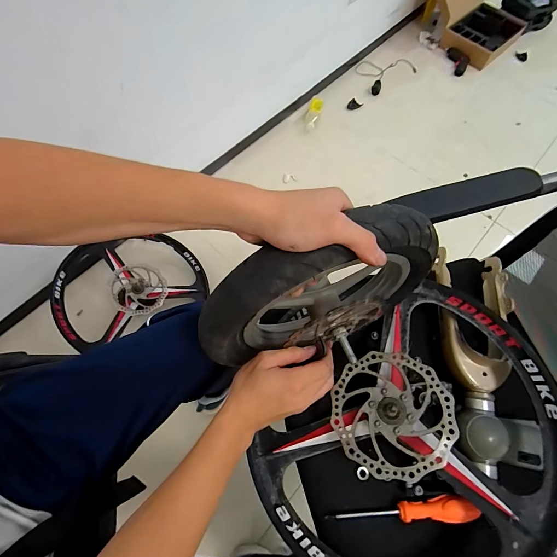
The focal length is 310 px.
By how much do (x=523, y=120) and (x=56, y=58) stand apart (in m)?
1.774

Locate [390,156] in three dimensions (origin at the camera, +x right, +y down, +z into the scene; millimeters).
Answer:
(469, -513, 1316)

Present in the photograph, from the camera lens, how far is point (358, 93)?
1.423 metres

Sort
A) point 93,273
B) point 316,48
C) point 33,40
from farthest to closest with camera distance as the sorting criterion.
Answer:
point 316,48, point 93,273, point 33,40

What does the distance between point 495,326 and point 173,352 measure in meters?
0.457

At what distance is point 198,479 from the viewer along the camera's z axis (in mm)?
293

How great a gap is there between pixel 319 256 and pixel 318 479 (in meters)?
0.345

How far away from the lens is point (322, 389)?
365 millimetres

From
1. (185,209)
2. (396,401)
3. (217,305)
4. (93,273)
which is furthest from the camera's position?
(93,273)

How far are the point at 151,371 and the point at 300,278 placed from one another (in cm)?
28.1

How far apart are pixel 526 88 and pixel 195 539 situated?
6.825 feet

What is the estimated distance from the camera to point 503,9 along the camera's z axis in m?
1.623

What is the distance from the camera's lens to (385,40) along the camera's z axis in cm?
157.2

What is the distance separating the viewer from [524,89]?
1492mm

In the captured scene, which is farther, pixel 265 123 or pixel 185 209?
pixel 265 123

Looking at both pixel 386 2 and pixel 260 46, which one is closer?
pixel 260 46

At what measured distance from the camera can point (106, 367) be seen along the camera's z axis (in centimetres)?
41.7

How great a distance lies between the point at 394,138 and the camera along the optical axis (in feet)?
4.426

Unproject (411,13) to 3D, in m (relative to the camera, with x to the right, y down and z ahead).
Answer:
(0.686, -1.369, 1.623)

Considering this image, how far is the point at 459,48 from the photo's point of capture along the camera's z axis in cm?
154.1

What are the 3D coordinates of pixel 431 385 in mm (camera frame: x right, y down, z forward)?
(200, 140, 411)

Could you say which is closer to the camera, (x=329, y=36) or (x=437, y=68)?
(x=329, y=36)

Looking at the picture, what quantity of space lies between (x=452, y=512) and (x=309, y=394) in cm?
26.6
